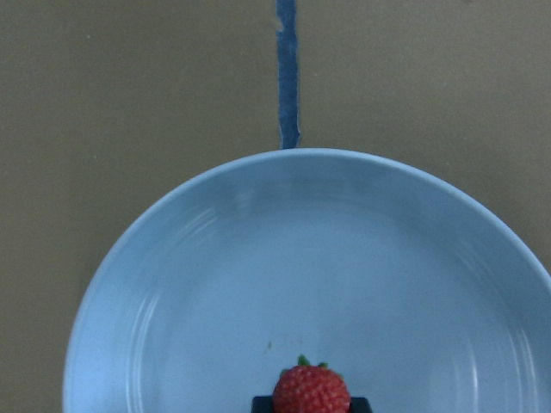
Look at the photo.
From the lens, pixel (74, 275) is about 19.7 centimeters away.
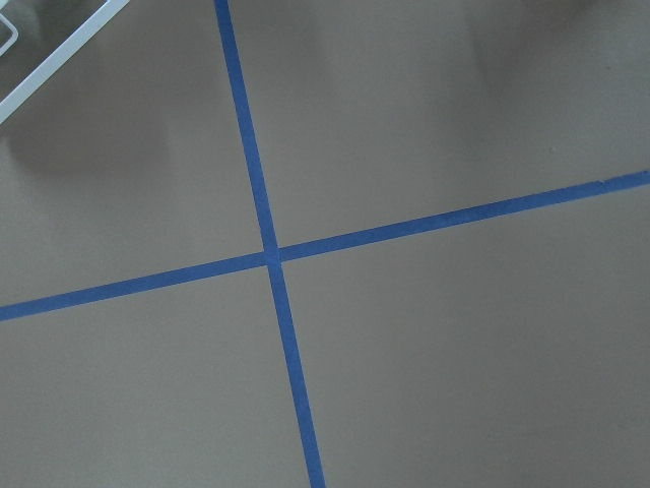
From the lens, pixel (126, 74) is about 34.3 centimeters away.
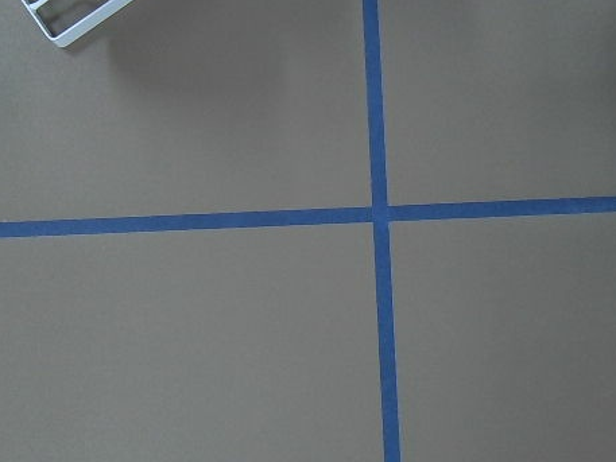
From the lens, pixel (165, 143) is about 40.7 centimeters away.
